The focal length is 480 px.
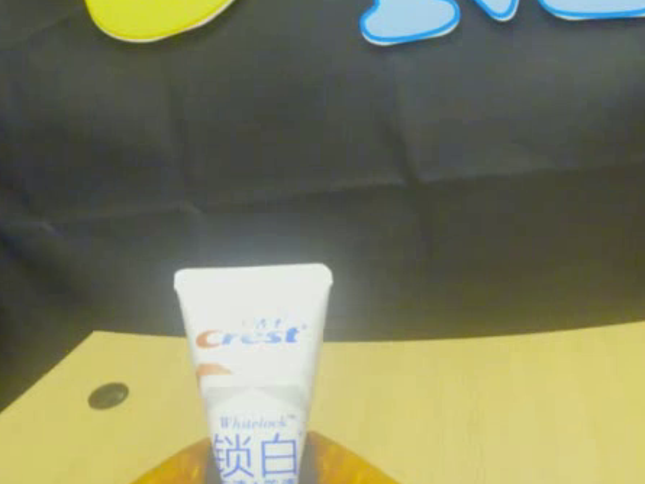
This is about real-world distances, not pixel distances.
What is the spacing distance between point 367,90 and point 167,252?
1.262 feet

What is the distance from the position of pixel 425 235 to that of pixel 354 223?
0.296ft

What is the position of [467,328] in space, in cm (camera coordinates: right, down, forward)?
(19.4, 12.8, 58.8)

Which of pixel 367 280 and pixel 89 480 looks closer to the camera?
pixel 89 480

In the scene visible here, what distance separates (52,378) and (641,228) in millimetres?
774

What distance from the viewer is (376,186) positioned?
1.823 feet

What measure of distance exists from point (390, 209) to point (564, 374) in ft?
0.972

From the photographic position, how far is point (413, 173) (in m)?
0.536

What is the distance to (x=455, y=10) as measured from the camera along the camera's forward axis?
446 millimetres

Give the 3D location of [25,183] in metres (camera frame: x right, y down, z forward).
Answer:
(-0.492, -0.112, 0.660)

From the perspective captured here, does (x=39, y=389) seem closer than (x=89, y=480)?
No

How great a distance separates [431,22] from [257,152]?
11.19 inches

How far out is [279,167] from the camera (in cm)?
58.3

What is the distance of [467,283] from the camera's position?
0.566 meters

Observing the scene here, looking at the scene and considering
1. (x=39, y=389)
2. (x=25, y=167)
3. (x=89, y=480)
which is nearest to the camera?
(x=89, y=480)

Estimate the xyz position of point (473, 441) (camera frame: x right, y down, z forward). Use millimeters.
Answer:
(136, 193, 357)

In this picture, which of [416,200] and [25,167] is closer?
[416,200]

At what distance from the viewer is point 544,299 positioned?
54.1cm

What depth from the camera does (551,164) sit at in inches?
18.85

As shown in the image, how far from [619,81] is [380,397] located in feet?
1.520

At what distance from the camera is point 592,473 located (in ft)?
0.924

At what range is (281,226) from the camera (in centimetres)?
61.2

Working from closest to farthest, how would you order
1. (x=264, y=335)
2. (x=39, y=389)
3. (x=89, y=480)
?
(x=264, y=335), (x=89, y=480), (x=39, y=389)
